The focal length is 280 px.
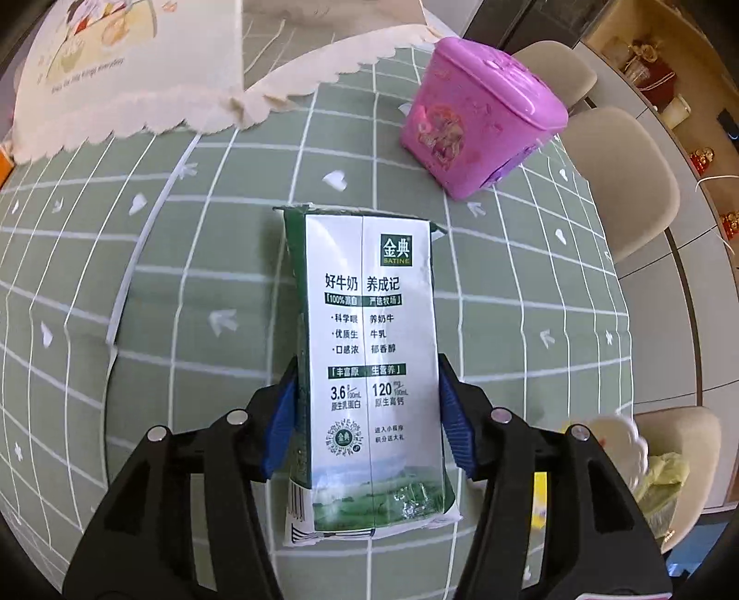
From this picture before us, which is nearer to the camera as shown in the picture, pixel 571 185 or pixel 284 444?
pixel 284 444

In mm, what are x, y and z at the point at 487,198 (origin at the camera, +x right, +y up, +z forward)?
(92, 74, 192)

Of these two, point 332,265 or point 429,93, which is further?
point 429,93

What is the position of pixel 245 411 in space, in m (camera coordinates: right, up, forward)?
(-0.037, -0.036, 0.076)

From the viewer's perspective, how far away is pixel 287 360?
0.125 m

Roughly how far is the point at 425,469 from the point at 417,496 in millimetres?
12

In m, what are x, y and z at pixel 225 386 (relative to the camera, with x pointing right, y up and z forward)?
(-0.065, -0.042, 0.114)

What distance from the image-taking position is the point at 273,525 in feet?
0.318

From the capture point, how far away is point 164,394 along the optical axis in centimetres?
10.4

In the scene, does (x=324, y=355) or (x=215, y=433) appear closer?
(x=215, y=433)

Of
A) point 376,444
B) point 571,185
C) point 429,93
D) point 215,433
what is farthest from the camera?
point 571,185

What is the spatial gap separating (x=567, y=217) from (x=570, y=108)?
30.65 inches

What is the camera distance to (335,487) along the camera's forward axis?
8.2cm

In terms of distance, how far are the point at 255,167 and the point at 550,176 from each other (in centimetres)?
28.2

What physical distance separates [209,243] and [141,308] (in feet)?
0.170

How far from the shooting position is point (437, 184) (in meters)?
0.182

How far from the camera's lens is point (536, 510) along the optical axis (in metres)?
0.101

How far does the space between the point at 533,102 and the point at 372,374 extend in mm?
152

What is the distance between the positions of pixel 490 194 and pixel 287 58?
0.218 m

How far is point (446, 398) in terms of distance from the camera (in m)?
0.094

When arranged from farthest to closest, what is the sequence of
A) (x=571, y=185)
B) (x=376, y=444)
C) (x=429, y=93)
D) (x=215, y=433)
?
(x=571, y=185), (x=429, y=93), (x=376, y=444), (x=215, y=433)

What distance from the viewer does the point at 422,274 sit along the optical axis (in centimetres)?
11.0

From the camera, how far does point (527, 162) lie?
0.753 ft
